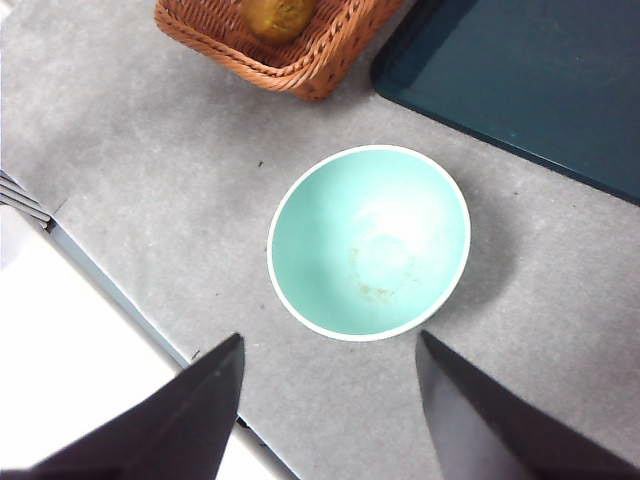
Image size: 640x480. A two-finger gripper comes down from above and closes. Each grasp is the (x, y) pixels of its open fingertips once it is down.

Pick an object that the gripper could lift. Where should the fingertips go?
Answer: [[316, 360], [345, 292]]

